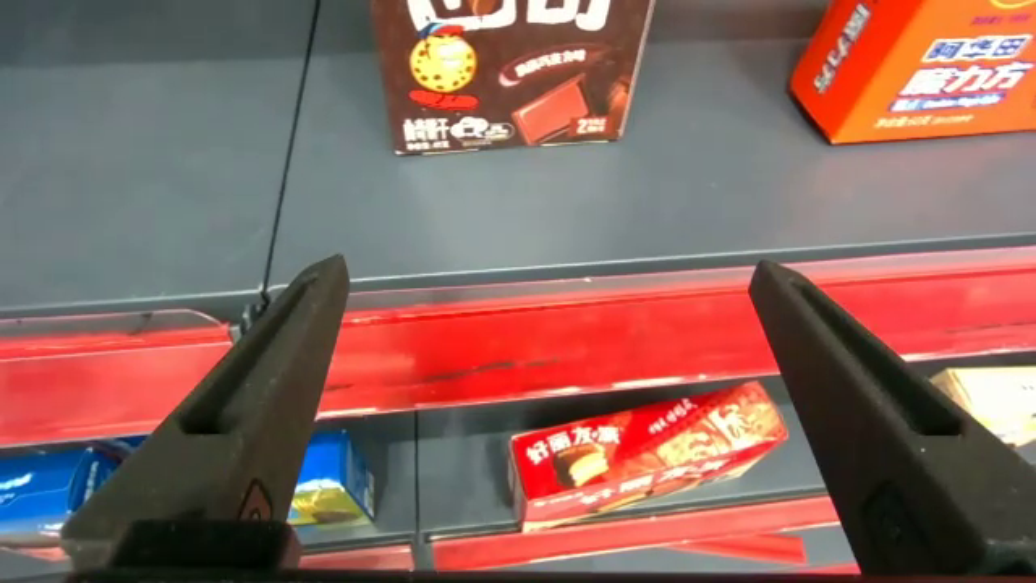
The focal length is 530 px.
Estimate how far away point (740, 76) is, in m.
0.243
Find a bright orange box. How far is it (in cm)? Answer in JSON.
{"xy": [915, 67], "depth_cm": 19.2}
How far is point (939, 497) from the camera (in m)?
0.069
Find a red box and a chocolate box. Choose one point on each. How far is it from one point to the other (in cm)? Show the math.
Red box: pixel (602, 462), depth ~ 45.0 cm
Chocolate box: pixel (509, 72), depth ~ 18.3 cm
Gap in the image plane ~ 23.5 cm
Depth gap = 45.0 - 18.3 = 26.7 cm
Total distance = sqrt(gap in the image plane**2 + depth gap**2) = sqrt(23.5**2 + 26.7**2) = 35.6 cm
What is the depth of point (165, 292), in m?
0.173
